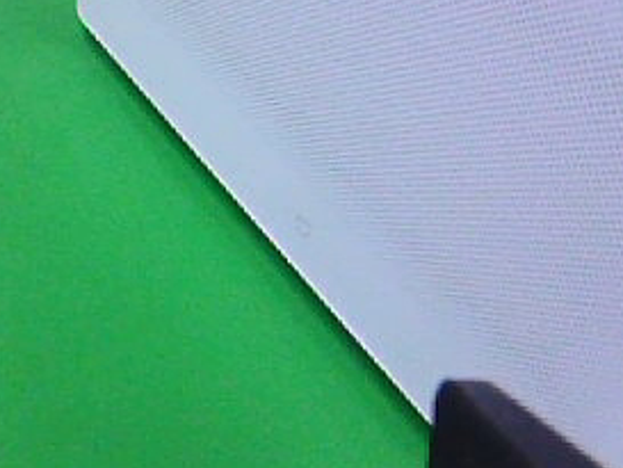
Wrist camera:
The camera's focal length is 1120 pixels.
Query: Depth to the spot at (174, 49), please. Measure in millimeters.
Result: 453 mm
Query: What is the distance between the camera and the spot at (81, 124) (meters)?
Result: 0.492 m
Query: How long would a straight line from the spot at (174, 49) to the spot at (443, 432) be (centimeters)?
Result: 35.2 cm
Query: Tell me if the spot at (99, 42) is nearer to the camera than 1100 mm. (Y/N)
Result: Y
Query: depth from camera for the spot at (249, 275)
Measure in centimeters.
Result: 44.9 cm
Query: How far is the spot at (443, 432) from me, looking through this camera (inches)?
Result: 4.7 in
